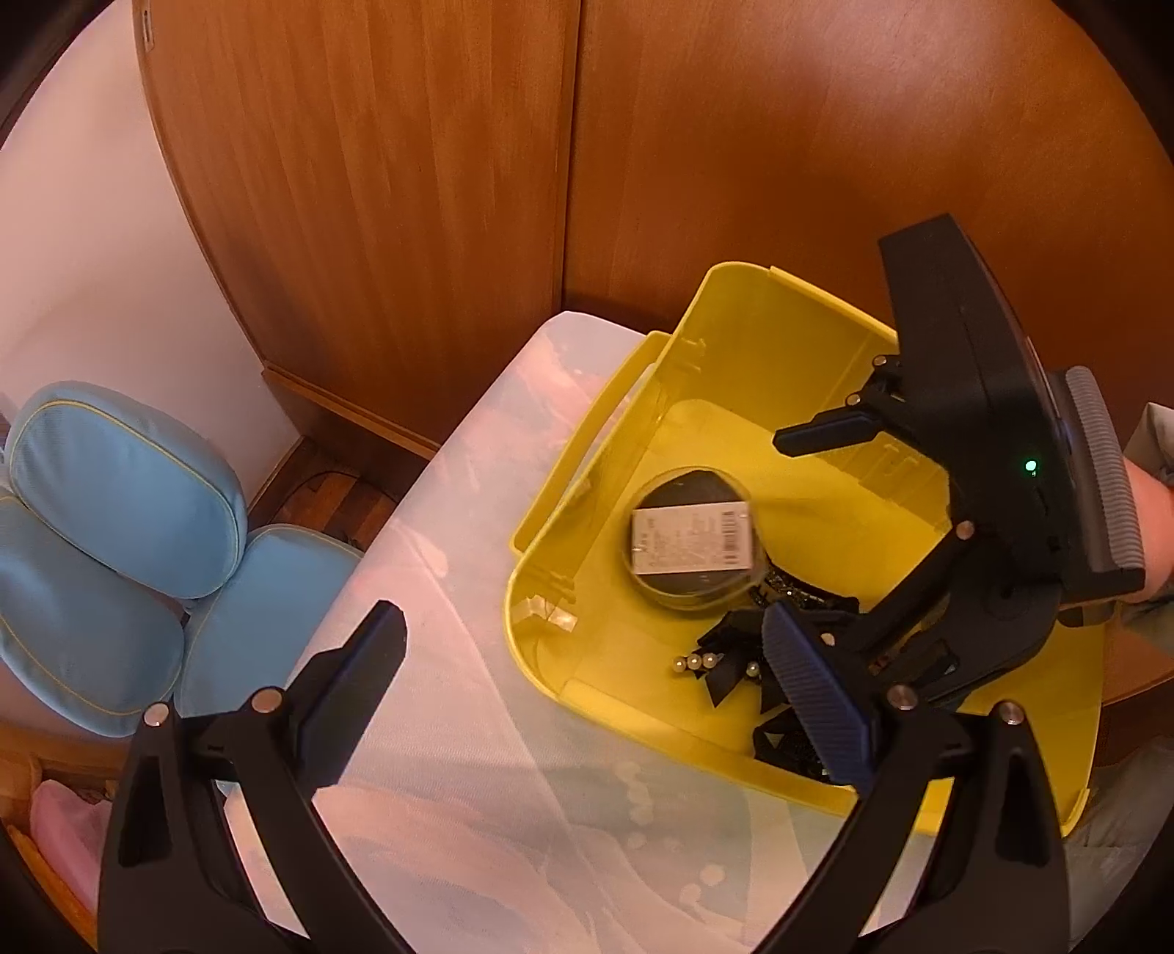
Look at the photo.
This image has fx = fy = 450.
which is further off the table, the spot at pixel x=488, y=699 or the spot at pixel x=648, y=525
the spot at pixel x=648, y=525
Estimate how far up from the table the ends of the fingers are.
11.0cm
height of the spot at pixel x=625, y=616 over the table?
0.0cm
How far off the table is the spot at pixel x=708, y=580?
3.2cm
